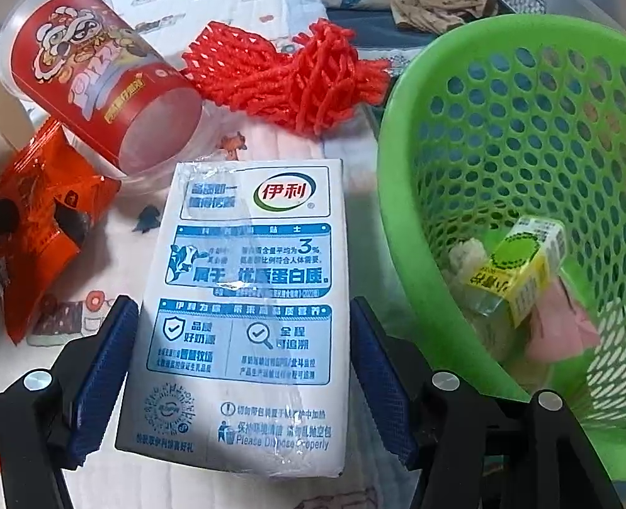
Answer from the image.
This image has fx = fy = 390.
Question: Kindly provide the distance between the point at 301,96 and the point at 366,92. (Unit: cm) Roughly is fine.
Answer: Close to 3 centimeters.

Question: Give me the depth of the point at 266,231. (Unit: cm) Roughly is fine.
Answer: 12 centimeters from the camera.

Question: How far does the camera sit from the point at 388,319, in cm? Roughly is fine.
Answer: The camera is 15 centimeters from the point at 388,319.

